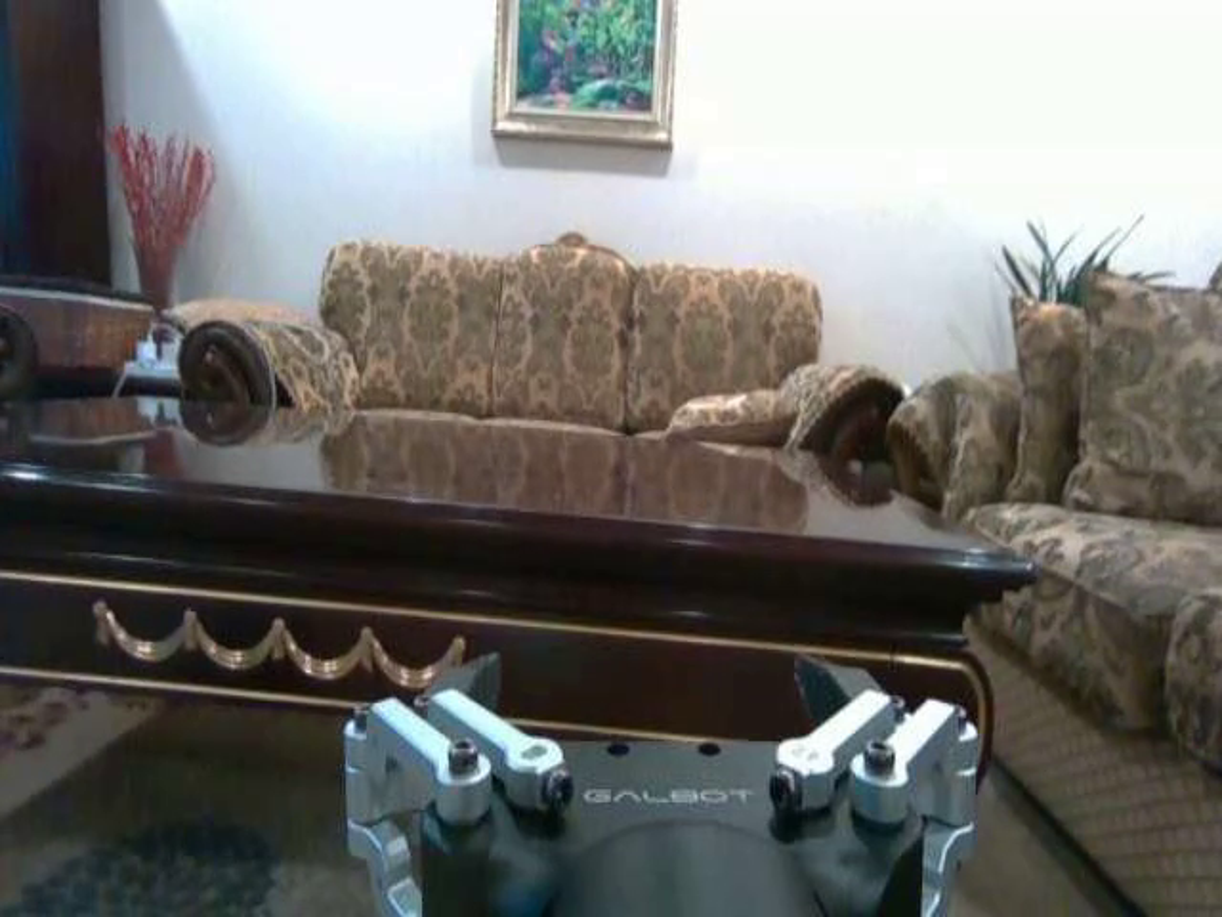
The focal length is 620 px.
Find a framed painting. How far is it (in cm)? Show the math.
Location: (585, 65)
Edge pixels: (495, 69), (673, 74)
Span in the image = √((673 − 495)² + (74 − 69)²) = 178 px
Actual span ≈ 76.3 cm
Depth = focal length × actual span ÷ span in the image = 620 × 76.3 ÷ 178 = 265.8 cm
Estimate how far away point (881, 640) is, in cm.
73.8
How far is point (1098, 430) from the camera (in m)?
1.310
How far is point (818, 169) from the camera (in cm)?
267.1
